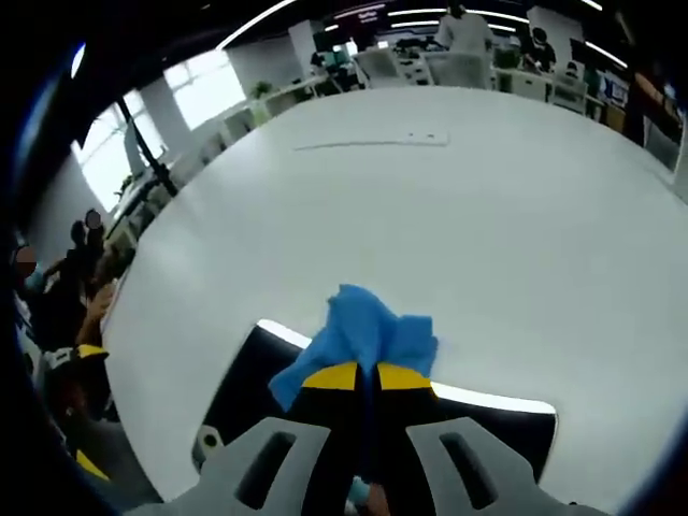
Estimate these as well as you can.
Of the spot at [448, 81] and the spot at [373, 273], the more remote from the camera is the spot at [448, 81].
Depth-wise, the spot at [230, 98] exceeds the spot at [478, 173] by 3.05m.
The nearer to the camera, of the spot at [466, 190] and the spot at [300, 333], is the spot at [300, 333].
The spot at [389, 195] sits 0.24m from the camera.
Measured point to point, the spot at [389, 195] and the spot at [448, 81] are 1.45m apart.
The real-world distance between the spot at [466, 190] and the spot at [373, 273] is approximately 0.14m.
